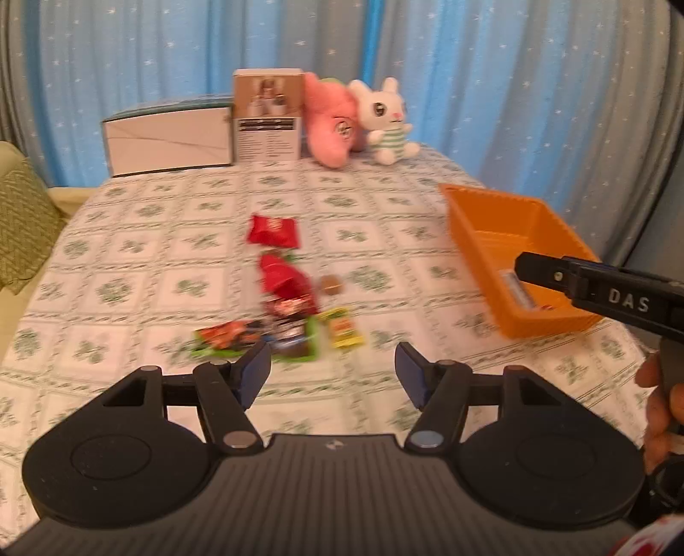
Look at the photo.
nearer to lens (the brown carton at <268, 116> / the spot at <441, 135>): the brown carton at <268, 116>
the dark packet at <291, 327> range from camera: 28 cm
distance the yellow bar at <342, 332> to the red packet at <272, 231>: 16 cm
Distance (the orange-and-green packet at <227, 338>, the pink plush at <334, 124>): 49 cm
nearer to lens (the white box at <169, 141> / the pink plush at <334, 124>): the white box
